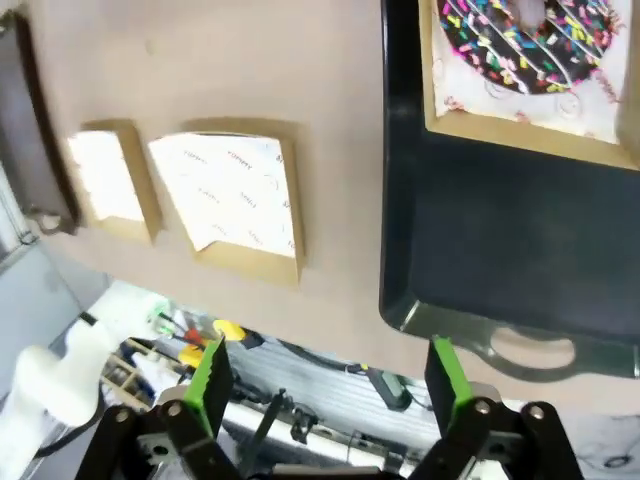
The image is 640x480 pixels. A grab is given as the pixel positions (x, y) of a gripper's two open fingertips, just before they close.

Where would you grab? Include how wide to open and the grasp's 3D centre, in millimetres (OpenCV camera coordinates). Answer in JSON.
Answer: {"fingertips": [[271, 198], [322, 204]], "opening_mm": 47, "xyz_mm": [-24, -40, 299]}

